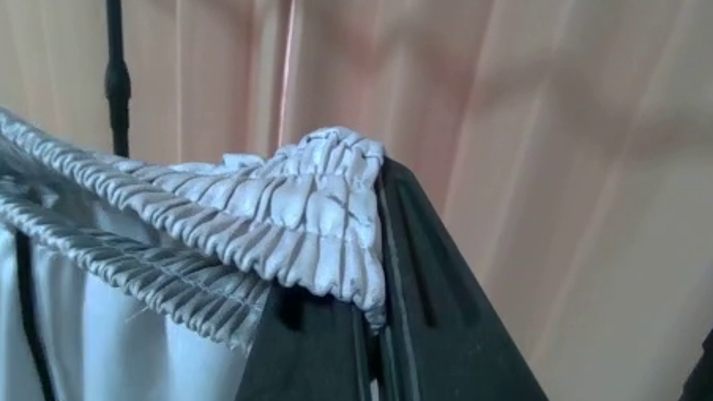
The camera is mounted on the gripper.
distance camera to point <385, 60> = 69 centimetres
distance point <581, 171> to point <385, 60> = 28 centimetres
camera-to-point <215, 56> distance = 76 centimetres
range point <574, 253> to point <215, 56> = 58 centimetres
